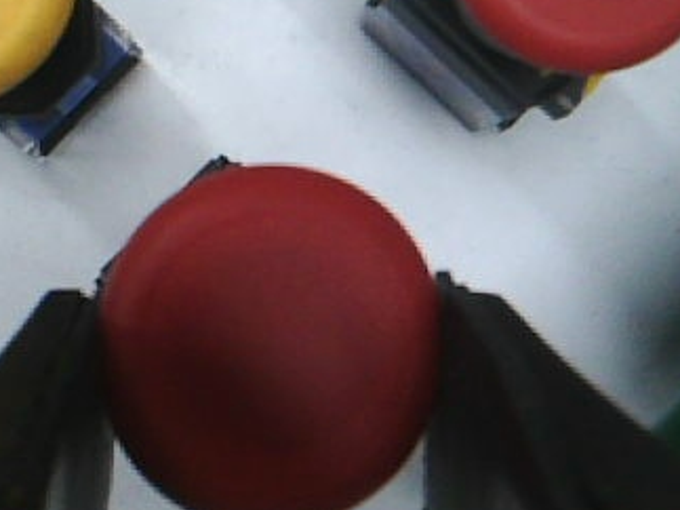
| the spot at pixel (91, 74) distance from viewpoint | 18.0 centimeters. |
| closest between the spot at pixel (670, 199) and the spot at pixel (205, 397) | The spot at pixel (205, 397). |
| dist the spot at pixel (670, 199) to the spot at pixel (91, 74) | 12.2 centimeters. |
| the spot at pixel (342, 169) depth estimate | 21.4 centimeters. |
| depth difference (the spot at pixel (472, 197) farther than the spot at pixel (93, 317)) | 9.9 centimeters. |
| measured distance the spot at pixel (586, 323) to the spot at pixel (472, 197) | 3.4 centimeters. |
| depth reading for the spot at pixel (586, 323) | 22.0 centimeters. |
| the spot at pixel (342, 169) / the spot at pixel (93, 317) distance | 10.4 centimeters. |
